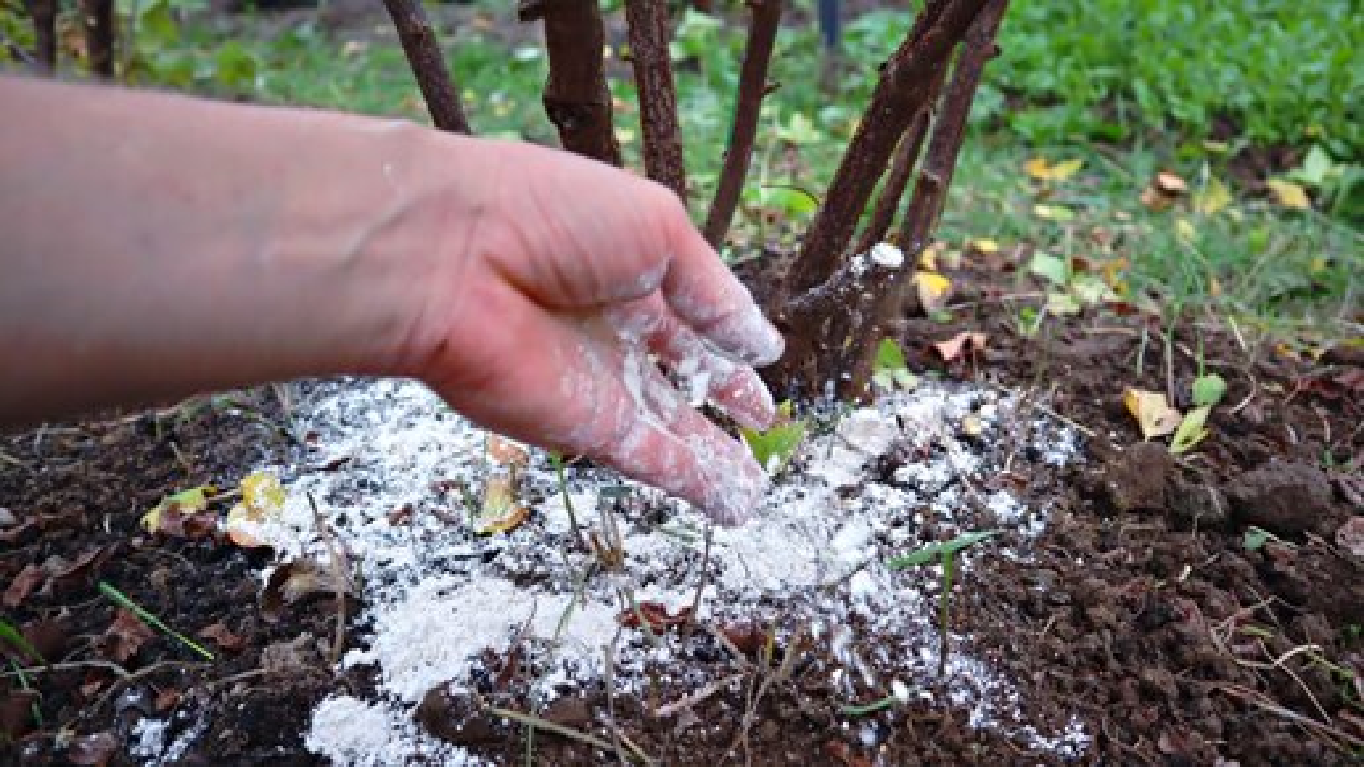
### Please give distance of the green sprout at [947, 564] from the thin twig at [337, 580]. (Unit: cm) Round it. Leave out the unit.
27

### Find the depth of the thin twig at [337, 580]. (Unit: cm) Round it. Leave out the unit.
78

